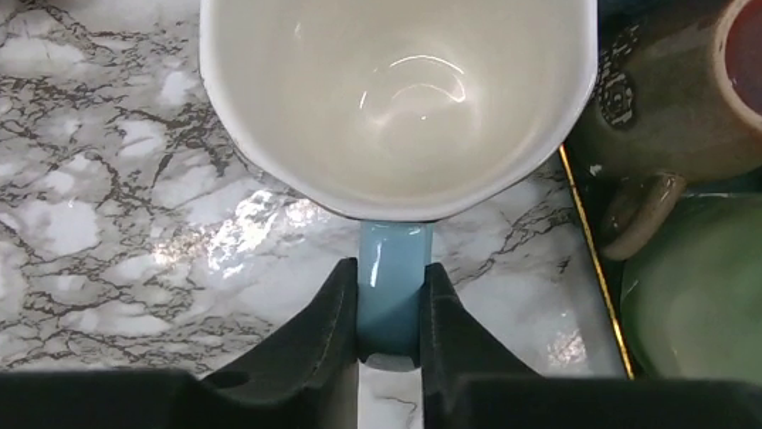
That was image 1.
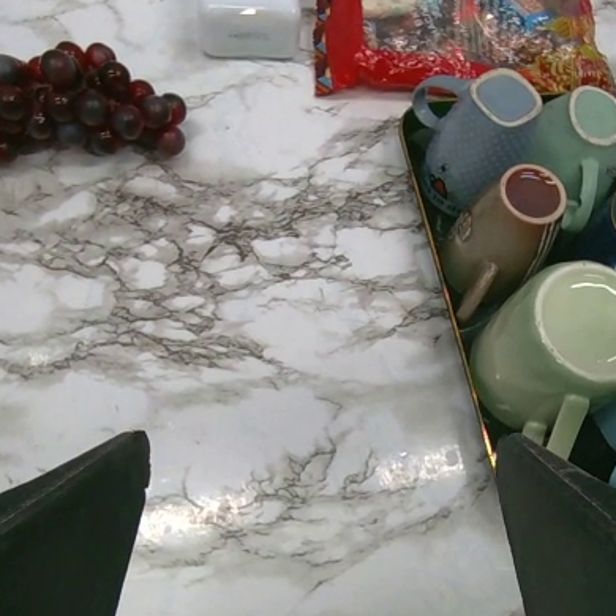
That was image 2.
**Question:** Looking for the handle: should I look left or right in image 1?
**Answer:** right

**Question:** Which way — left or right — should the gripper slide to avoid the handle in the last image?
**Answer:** left

